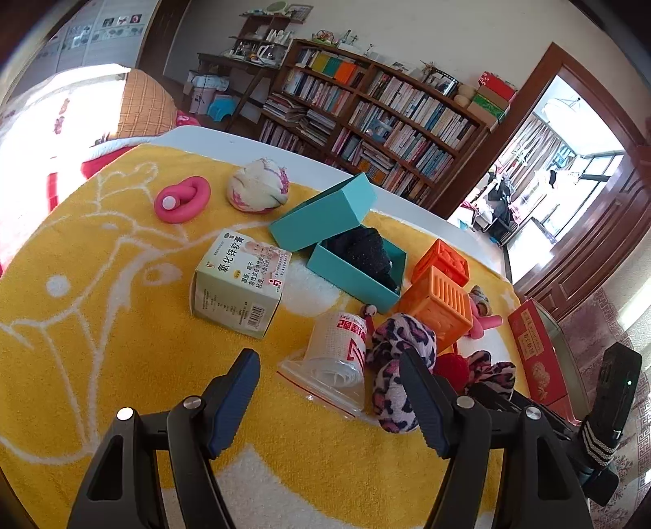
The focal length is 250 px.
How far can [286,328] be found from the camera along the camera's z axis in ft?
0.576

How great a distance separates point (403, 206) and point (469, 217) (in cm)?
293.7

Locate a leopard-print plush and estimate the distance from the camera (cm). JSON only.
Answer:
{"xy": [401, 342], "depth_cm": 16.1}

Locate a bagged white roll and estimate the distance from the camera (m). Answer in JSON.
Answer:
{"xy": [337, 349], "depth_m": 0.139}

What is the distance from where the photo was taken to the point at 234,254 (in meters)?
0.140

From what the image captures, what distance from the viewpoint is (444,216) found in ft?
5.039

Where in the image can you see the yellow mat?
(101, 325)

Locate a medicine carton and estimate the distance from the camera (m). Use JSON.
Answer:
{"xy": [240, 285], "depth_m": 0.128}

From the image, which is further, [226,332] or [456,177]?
[456,177]

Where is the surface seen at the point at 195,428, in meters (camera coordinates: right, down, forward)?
(-0.041, 0.044, 0.060)

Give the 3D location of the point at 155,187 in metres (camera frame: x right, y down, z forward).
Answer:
(-0.189, -0.108, 0.209)

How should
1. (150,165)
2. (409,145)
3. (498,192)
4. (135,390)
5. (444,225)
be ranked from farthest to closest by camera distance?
(498,192)
(409,145)
(444,225)
(150,165)
(135,390)

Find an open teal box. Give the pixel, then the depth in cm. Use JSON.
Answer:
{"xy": [358, 272], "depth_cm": 21.3}

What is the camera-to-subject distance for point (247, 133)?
2022mm

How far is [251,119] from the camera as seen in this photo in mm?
2066

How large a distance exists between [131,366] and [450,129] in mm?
1638

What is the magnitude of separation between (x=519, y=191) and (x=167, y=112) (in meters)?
5.118

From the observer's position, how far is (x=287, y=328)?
0.177 m

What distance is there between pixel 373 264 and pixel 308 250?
0.066 meters

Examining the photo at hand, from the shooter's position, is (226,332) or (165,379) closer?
(165,379)

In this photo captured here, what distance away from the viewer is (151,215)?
183 millimetres

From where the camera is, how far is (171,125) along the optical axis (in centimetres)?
70.8
